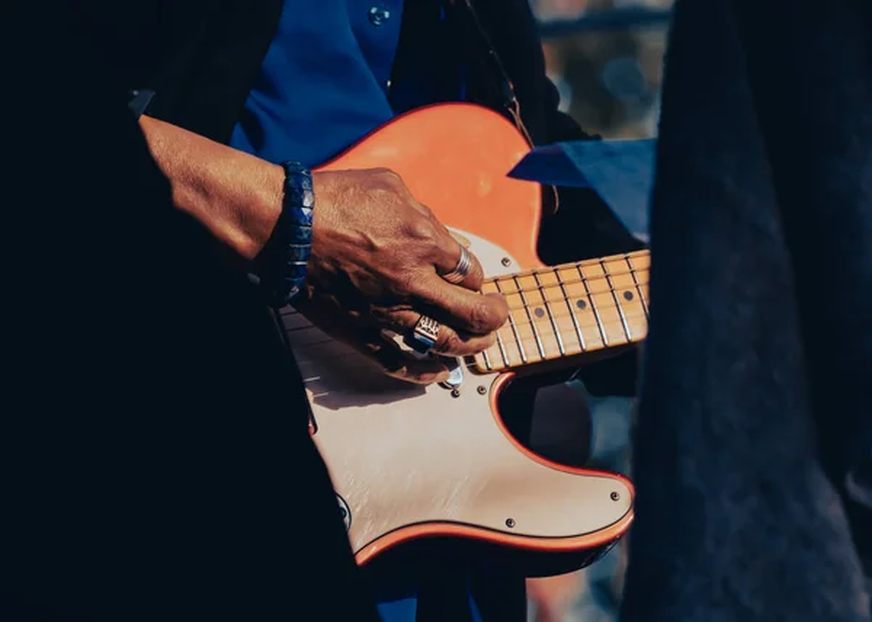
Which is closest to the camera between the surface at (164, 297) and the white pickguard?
The surface at (164, 297)
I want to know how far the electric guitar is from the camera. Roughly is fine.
Approximately 0.90 meters
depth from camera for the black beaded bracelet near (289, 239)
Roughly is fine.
Approximately 0.80 meters
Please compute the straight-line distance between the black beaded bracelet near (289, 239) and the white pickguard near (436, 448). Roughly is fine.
Approximately 0.17 meters
